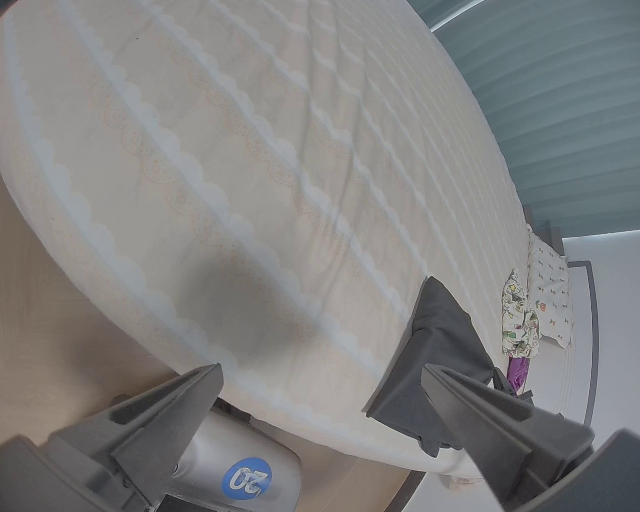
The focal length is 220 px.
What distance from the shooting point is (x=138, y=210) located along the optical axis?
11.4 centimetres

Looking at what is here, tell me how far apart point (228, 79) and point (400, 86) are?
12.74 inches

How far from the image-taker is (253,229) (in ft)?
0.518

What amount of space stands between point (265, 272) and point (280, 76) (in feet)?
0.654

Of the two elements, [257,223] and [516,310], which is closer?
[257,223]

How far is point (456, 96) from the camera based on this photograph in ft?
1.877

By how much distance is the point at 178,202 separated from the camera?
5.09 inches

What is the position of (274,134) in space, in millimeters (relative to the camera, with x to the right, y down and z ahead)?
(-40, -107, 176)

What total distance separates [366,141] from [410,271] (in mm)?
169

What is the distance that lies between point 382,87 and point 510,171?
1.591 metres

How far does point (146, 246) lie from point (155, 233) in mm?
10

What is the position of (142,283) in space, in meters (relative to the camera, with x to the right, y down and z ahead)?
(-0.113, 0.016, 0.114)

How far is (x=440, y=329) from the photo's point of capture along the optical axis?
9.39 inches

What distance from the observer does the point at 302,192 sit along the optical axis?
18.6cm

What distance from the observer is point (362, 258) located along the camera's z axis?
21.6 centimetres

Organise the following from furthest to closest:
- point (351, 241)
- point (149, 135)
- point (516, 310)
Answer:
point (516, 310) > point (351, 241) > point (149, 135)

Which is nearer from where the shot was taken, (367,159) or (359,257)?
(359,257)

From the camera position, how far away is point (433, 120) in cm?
38.4

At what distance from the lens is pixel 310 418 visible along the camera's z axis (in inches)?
6.58

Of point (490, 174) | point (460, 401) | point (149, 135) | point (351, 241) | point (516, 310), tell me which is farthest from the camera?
point (490, 174)

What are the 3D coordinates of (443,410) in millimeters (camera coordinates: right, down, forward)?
(49, 61, 67)

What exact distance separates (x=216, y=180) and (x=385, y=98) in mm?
294

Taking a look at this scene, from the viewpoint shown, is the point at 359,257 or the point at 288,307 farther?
the point at 359,257
